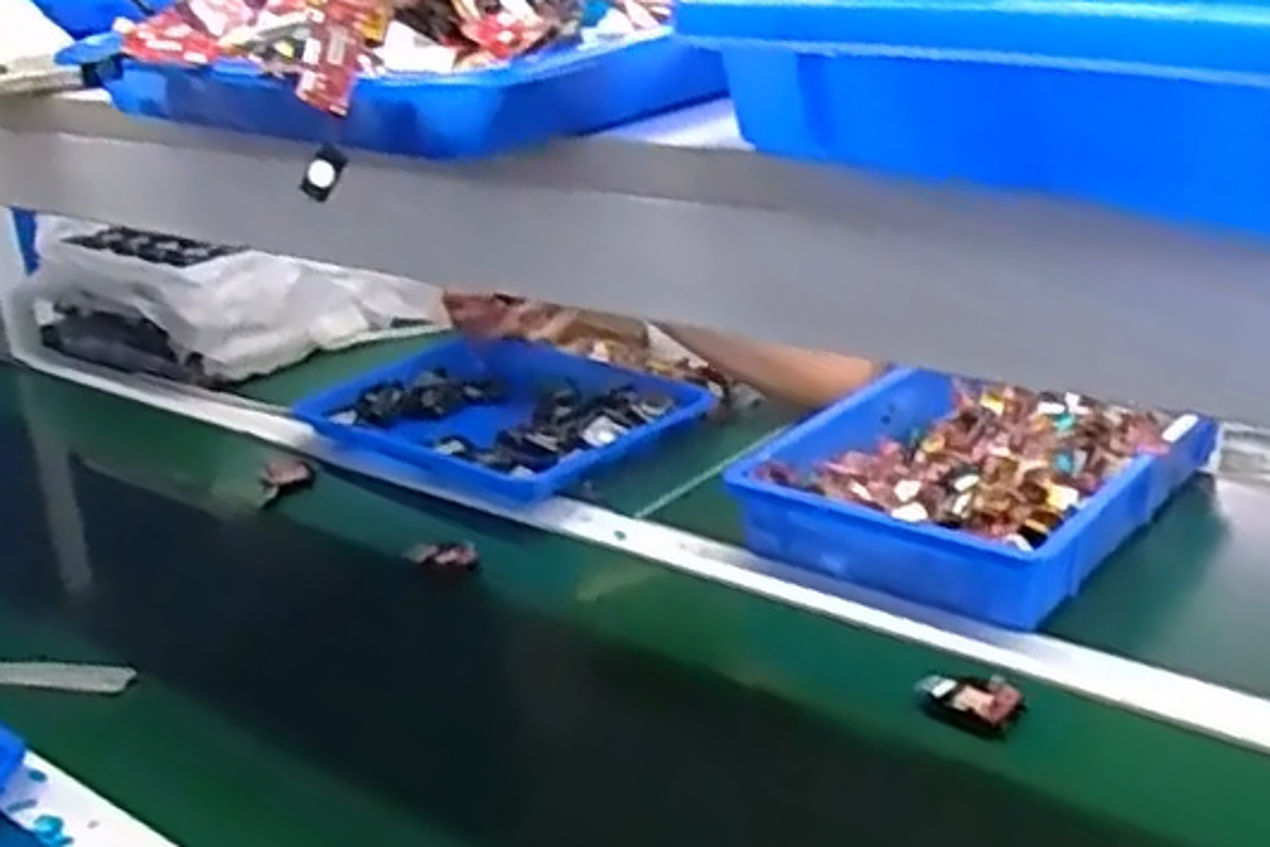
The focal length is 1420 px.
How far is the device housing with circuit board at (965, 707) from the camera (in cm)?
84.2
